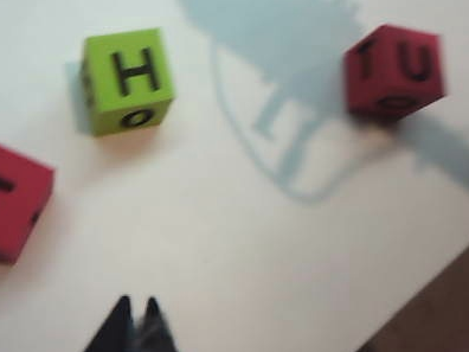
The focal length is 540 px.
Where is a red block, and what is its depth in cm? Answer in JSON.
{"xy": [393, 69], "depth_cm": 38.8}
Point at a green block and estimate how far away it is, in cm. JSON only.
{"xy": [127, 84], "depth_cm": 33.8}
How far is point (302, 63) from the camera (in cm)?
43.6
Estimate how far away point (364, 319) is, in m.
0.371
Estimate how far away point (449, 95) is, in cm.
46.0
